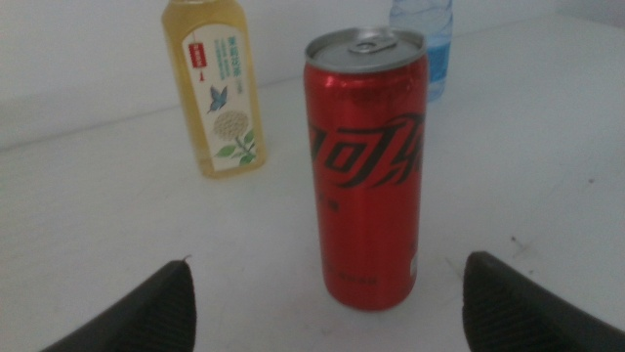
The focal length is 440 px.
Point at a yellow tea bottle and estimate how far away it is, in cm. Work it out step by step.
Pixel: (216, 88)
Edges: (180, 92), (254, 78)
Apparent size = √((254 - 180)² + (92 - 78)²) = 75 px
True size ≈ 5.8 cm
Depth = focal length × true size / apparent size = 440 × 5.8 / 75 = 34.0 cm
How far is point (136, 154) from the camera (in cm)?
43.8
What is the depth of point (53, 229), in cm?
34.6
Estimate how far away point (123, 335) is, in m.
0.082
